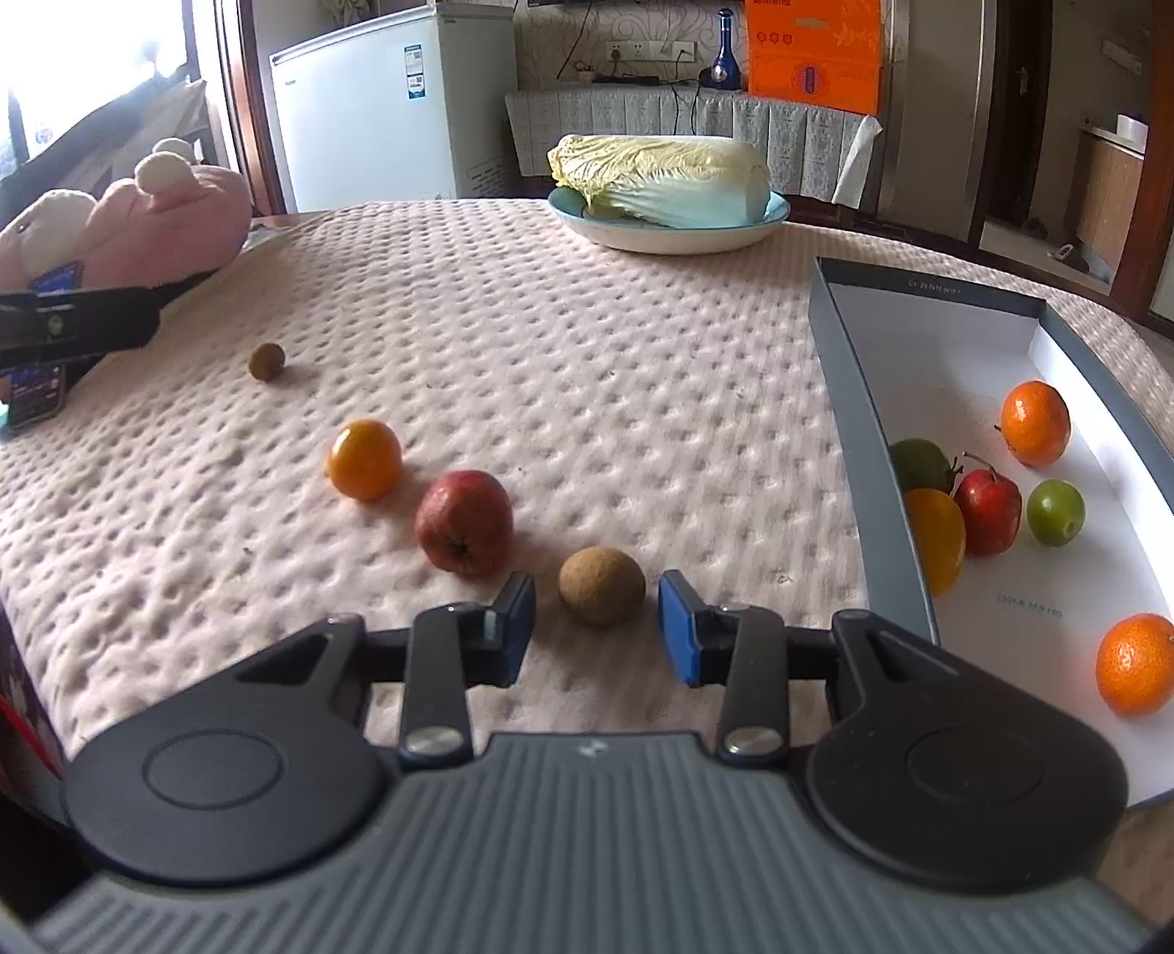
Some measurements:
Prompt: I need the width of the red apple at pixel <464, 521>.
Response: About 3.3 centimetres, judging by the image.

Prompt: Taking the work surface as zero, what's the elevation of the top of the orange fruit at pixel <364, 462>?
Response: Its top is 2.6 centimetres up.

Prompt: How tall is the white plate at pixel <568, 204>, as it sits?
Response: It stands 2.7 centimetres high.

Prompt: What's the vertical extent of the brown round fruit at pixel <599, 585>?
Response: Its top is 2.1 centimetres up.

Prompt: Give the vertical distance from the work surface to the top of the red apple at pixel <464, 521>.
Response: Its top is 2.9 centimetres up.

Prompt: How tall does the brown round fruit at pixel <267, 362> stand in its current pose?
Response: It stands 1.7 centimetres high.

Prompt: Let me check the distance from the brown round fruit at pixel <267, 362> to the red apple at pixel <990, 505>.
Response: Best guess: 37.1 centimetres.

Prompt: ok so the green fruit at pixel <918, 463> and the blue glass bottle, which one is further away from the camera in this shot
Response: Farther: the blue glass bottle

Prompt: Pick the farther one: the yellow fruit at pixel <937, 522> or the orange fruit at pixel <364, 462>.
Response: The orange fruit is deeper.

